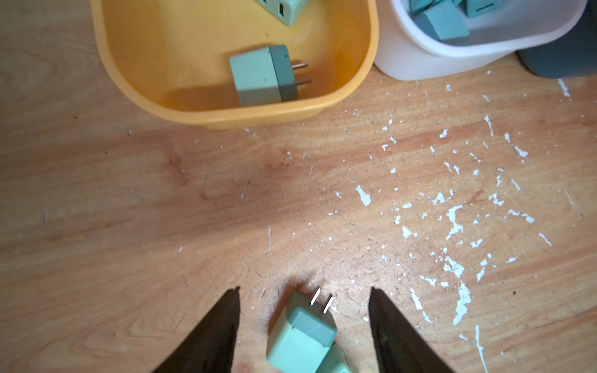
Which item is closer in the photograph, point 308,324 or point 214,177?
point 308,324

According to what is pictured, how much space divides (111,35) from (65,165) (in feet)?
0.385

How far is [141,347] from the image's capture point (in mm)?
168

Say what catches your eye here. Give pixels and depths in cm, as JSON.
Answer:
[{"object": "green plug", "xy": [300, 339], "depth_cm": 15.8}, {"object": "table", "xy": [145, 200], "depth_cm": 17.4}]

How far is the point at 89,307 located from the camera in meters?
0.165

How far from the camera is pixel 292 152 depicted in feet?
0.624

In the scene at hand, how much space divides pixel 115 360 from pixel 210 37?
260 millimetres

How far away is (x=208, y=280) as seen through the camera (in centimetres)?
17.7

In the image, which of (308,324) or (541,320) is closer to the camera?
(308,324)

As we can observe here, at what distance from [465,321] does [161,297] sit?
0.280 metres

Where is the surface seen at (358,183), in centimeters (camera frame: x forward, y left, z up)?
(19.6, -5.3, -0.3)

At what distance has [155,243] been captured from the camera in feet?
0.567

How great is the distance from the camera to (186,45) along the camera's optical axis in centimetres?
17.9

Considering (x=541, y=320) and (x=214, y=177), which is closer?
(x=214, y=177)

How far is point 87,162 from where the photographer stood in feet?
0.557

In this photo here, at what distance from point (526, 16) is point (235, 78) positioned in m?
0.256

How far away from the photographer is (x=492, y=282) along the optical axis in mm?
209

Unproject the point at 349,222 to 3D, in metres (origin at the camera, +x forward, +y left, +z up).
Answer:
(0.193, -0.044, -0.037)
